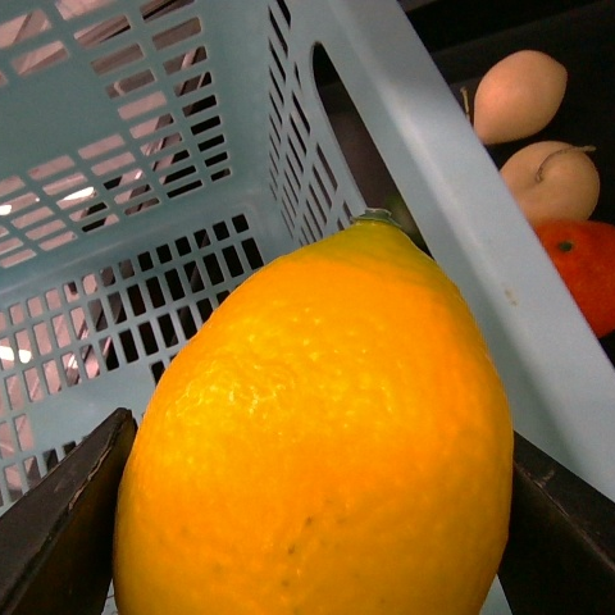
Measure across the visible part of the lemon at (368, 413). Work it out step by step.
True size ~ 5.5 cm
Endpoints: (145, 413), (509, 413)
Size in pixels = 509 - 145 = 364 px
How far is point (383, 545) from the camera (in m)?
0.061
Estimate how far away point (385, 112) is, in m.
0.136
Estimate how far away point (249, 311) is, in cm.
7.6
